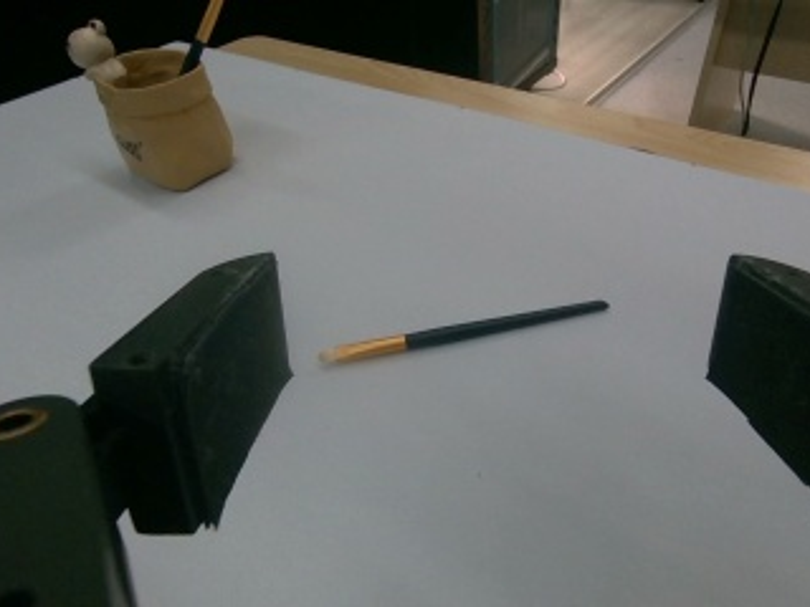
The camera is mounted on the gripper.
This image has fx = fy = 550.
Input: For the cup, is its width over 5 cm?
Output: Yes.
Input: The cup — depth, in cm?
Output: ~37.0 cm.
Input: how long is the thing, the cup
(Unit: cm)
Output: ~10.4 cm.
